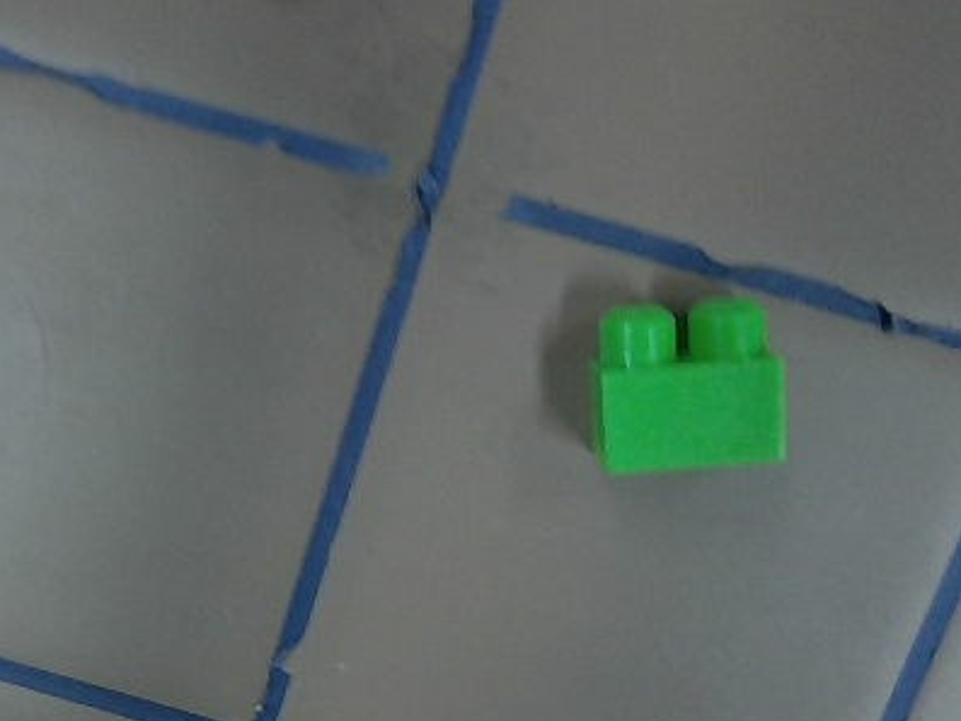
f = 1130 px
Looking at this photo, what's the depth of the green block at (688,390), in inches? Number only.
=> 15.6
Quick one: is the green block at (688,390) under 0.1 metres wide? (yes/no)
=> Yes
